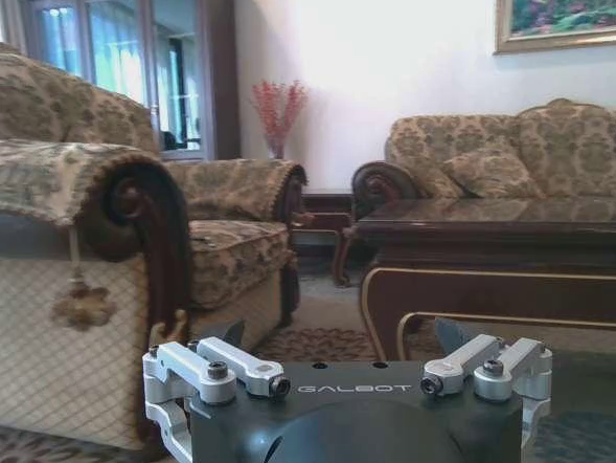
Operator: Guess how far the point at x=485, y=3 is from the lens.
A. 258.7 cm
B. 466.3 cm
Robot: A.
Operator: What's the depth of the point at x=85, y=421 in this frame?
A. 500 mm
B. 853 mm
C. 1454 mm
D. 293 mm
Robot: B.
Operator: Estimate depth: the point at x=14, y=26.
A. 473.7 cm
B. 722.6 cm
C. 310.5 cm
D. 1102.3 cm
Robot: C.
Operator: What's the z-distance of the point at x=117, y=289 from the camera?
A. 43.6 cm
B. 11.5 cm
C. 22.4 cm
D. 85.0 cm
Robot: D.
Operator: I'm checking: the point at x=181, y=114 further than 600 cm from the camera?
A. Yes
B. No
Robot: B.
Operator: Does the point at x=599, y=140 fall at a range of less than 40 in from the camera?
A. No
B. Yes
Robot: A.
